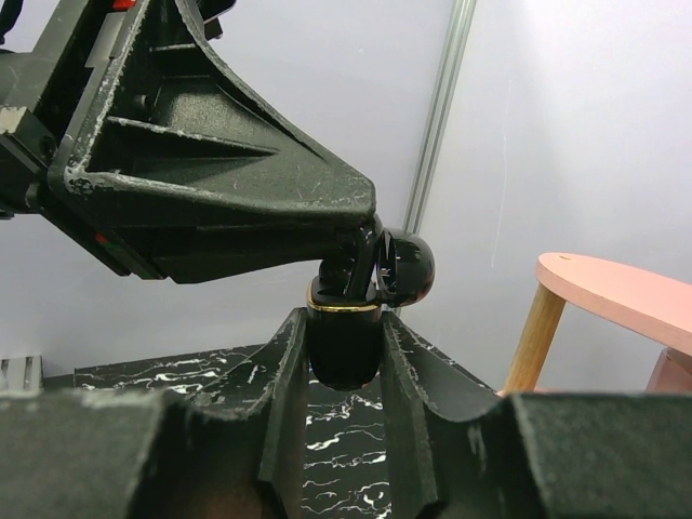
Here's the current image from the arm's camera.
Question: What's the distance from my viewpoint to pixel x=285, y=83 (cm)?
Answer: 74.6 cm.

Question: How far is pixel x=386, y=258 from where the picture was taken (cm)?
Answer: 12.7 cm.

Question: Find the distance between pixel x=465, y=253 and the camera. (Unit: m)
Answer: 0.896 m.

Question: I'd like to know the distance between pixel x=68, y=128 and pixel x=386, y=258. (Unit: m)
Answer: 0.095 m.

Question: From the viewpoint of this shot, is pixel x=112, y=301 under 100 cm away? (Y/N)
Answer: Y.

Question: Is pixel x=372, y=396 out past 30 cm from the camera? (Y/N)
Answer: Y.

